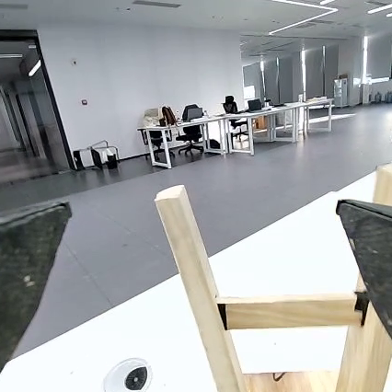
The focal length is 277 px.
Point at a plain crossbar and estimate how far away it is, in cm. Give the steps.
Pixel: (289, 311)
Edges: (225, 313), (356, 309)
Size in pixels = sqrt((356 - 225)^2 + (313 - 309)^2) = 131 px
Actual size: about 9.0 cm
Distance from the camera = focal length * actual size / size in pixels = 277 * 9.0 / 131 = 19.0 cm
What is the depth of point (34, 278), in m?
0.08
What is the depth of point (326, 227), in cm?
68.1
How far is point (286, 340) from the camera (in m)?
0.37
